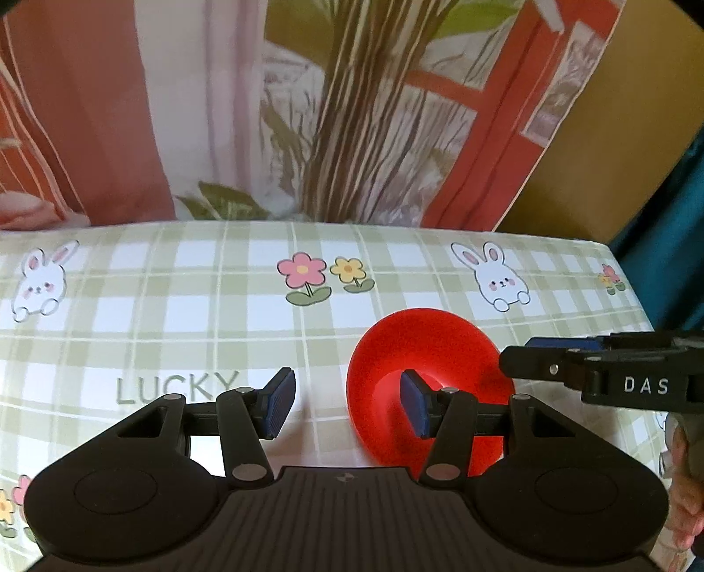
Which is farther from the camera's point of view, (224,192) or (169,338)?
(224,192)

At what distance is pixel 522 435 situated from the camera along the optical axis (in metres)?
0.07

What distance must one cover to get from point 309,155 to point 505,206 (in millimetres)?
244

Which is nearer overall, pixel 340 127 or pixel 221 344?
pixel 221 344

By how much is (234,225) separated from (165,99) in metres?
0.14

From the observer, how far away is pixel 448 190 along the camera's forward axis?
336 millimetres

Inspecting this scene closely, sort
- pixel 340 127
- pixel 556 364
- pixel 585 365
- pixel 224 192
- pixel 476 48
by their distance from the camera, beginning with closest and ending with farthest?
pixel 585 365
pixel 556 364
pixel 476 48
pixel 340 127
pixel 224 192

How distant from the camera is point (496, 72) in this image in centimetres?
21.2

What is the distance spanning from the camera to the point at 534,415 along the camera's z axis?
0.08m

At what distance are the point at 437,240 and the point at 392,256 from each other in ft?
0.22

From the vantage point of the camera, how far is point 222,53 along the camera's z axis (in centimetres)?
17.5

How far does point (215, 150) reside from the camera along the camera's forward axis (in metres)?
0.26

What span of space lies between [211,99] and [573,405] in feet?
1.39

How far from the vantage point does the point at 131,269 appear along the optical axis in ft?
0.79

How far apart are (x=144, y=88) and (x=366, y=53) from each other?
0.17 meters

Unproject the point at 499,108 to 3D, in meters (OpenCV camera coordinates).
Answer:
(0.143, -0.176, 0.246)

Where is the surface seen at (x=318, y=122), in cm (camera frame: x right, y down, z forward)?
(-2.3, -14.8, 25.0)

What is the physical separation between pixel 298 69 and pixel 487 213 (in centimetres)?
27.7

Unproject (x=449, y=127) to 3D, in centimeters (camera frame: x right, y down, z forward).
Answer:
(9.6, -15.6, 26.5)

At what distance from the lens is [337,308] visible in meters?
0.26

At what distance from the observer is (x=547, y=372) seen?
0.15 metres

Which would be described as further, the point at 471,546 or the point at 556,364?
the point at 556,364

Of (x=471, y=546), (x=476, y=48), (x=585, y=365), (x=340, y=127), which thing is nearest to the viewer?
(x=471, y=546)
